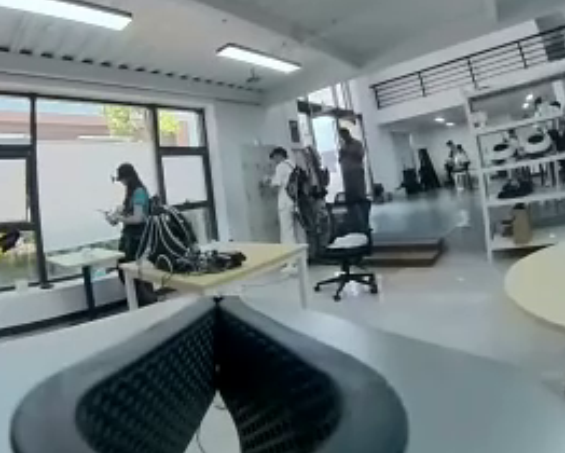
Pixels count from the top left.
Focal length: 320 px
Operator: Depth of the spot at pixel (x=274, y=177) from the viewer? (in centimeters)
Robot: 425.0 centimeters.
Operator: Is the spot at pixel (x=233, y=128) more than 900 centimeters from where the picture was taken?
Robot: Nope.
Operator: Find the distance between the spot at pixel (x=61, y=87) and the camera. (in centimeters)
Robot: 291.9 centimeters.
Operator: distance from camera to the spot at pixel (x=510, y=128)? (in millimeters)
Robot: 3259 millimeters.
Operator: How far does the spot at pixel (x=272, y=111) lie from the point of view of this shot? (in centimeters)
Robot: 571.2 centimeters.
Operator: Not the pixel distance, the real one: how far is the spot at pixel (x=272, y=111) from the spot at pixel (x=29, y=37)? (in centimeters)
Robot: 426.2 centimeters.
